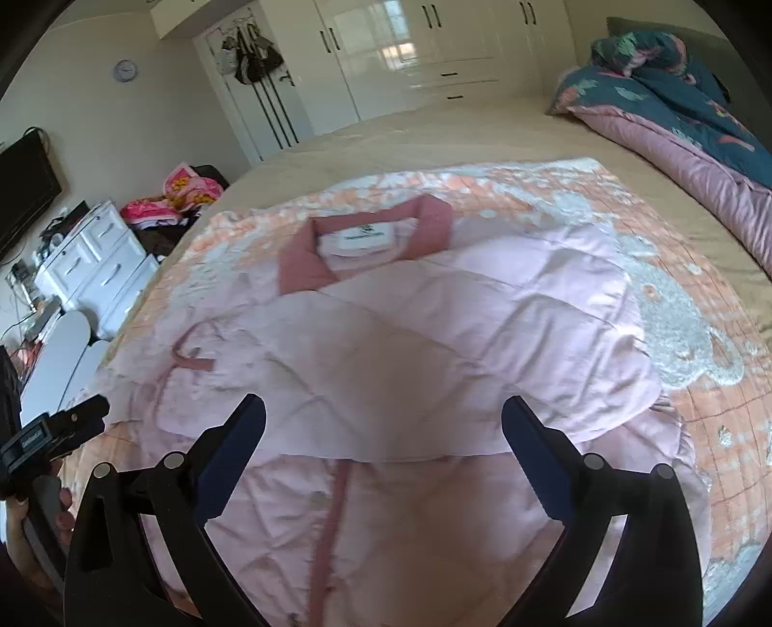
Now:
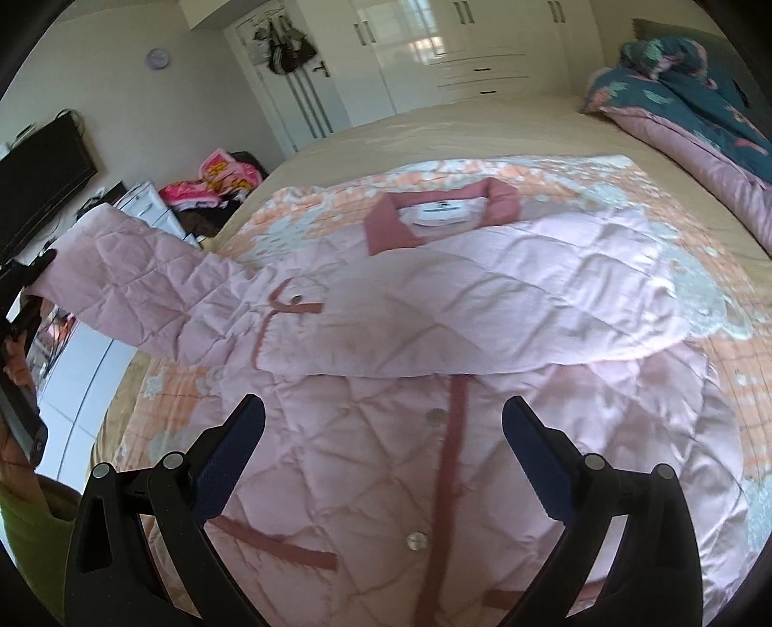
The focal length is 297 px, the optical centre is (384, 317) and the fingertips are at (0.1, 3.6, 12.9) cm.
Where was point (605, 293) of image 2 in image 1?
[540, 355]
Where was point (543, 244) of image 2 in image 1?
[464, 284]
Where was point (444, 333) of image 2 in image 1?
[320, 410]
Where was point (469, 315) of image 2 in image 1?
[352, 387]
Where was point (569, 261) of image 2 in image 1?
[495, 309]
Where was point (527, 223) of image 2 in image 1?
[449, 254]
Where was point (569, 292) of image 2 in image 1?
[490, 354]
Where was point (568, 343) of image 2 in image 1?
[476, 431]
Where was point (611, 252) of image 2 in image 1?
[557, 291]
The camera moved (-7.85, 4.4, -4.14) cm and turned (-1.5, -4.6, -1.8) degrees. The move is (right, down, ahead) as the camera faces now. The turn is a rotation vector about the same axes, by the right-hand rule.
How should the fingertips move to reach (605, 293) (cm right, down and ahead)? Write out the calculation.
In image 1: (540, 355)
Lens distortion: too large to triangulate
Depth by eye ≈ 20.5 cm
Right of the camera ≈ 19.3 cm
Down from the camera ≈ -2.1 cm
Offset = (right, down, depth) − fingertips = (19.3, -2.1, 20.5) − (0.1, 3.6, 12.9) = (19.2, -5.7, 7.6) cm
Between the fingers? no
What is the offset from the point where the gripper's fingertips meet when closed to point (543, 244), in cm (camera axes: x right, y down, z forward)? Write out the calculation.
In image 1: (464, 284)
Lens distortion: too large to triangulate
Depth by eye ≈ 26.2 cm
Right of the camera ≈ 16.0 cm
Down from the camera ≈ -7.3 cm
Offset = (right, down, depth) − fingertips = (16.0, -7.3, 26.2) − (0.1, 3.6, 12.9) = (15.9, -10.9, 13.3) cm
Between the fingers? no
